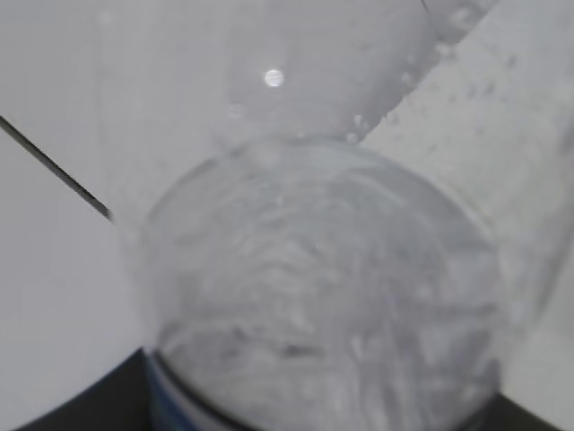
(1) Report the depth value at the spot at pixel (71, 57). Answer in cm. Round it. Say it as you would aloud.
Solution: Thirty-nine centimetres
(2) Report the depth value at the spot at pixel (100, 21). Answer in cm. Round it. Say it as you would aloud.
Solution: Thirty-nine centimetres
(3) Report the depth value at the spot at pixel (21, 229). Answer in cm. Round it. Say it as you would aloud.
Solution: Thirty-nine centimetres
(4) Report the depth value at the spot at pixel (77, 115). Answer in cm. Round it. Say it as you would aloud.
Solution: Thirty-nine centimetres
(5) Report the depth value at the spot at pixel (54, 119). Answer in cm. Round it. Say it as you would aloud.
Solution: Thirty-nine centimetres
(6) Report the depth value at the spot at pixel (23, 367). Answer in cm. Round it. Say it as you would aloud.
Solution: Forty-one centimetres
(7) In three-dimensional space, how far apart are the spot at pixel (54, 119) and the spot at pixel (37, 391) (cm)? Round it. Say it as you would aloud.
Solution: Twenty-five centimetres
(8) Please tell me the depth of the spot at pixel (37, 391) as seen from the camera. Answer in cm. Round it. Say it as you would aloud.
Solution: Forty-one centimetres
